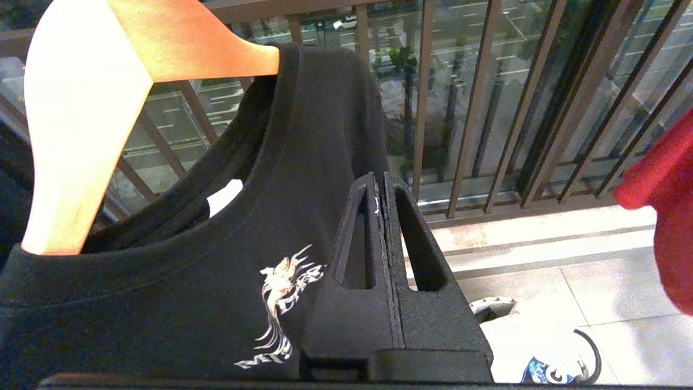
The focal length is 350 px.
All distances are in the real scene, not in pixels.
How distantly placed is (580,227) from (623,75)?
0.56 m

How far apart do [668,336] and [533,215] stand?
25.10 inches

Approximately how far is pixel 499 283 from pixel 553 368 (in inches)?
20.34

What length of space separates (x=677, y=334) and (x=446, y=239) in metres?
0.89

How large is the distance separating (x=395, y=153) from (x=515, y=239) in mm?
566

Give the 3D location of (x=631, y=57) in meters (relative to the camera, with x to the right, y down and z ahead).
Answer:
(0.654, -0.325, 0.801)

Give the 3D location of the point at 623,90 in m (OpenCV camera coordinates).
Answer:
(0.688, -0.271, 0.863)

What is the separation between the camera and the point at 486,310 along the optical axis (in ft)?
3.32

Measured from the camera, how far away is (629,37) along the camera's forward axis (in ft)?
2.52

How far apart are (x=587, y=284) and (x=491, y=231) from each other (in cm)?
52.0

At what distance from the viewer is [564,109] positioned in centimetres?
87.8

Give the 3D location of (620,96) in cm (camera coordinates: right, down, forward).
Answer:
(68.9, -25.8, 87.6)

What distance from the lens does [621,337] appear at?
1.24 m

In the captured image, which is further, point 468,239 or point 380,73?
point 468,239

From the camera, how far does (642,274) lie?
1387 millimetres

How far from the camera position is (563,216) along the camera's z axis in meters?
1.24

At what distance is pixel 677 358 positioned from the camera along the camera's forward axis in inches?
46.43

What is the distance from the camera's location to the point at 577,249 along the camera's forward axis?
47.08 inches

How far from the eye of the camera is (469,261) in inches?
47.04
